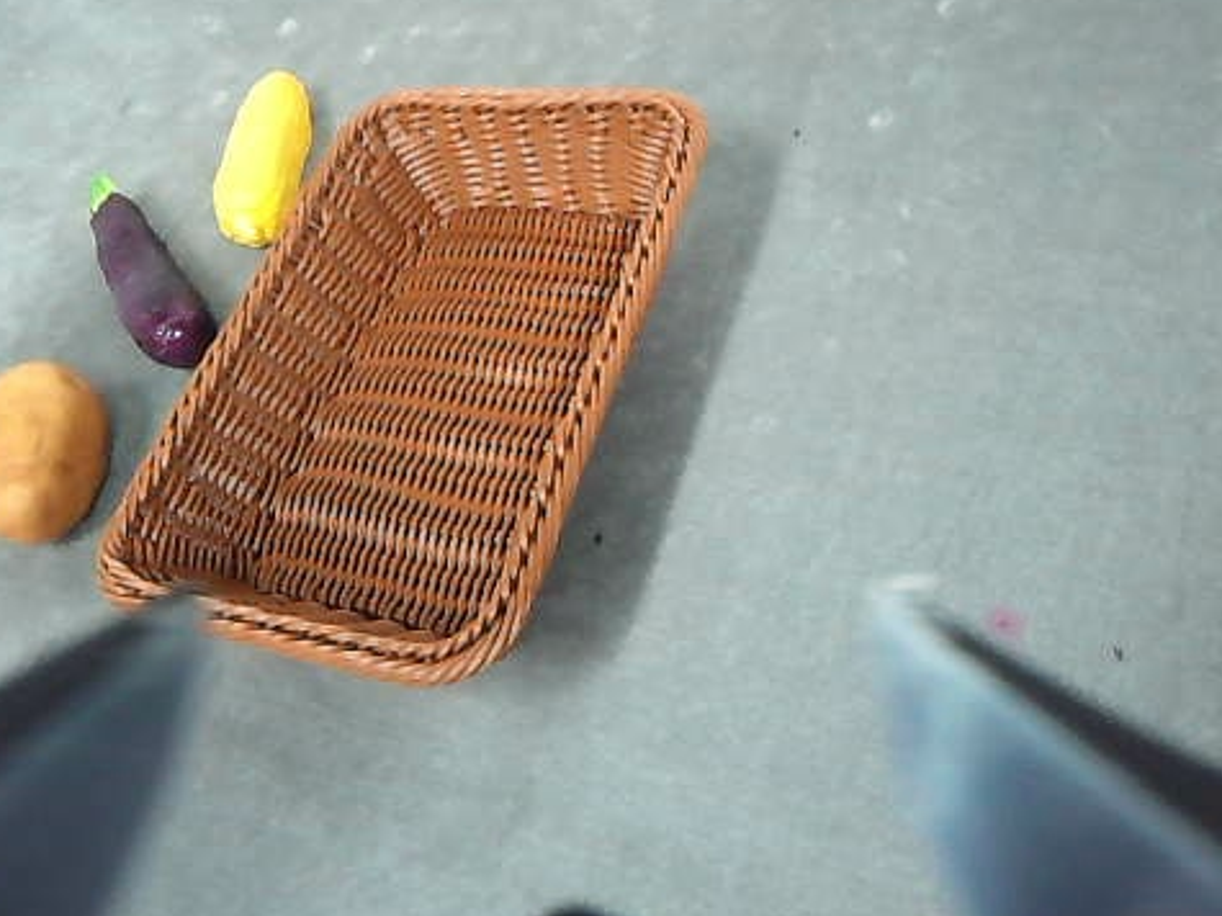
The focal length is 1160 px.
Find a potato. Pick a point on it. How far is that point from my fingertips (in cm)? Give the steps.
Where the fingertips would meet: at (572, 668), depth ≈ 12.3 cm
Potato: at (37, 443), depth ≈ 55.2 cm
Forward = object depth − fingertip depth = 55.2 − 12.3 = 42.9 cm
Right of the fingertips ≈ -25.0 cm
Down from the fingertips ≈ -0.4 cm
Distance = √(forward² + right² + down²) = √(42.9² + (-25.0)² + (-0.4)²) = 49.7 cm
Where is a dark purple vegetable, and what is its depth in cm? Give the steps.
Position in the image: (163, 310)
Edges: (114, 293), (169, 255)
Size in the image = √((169 − 114)² + (293 − 255)²) = 67 px
Real size ≈ 3.6 cm
Depth = focal length × real size / size in the image = 1160 × 3.6 / 67 = 62.3 cm
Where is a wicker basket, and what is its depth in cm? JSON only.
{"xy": [356, 482], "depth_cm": 52.2}
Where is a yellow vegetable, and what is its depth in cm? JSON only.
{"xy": [261, 173], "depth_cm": 64.7}
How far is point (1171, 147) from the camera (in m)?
0.506
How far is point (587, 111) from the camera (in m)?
0.535
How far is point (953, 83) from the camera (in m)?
0.566
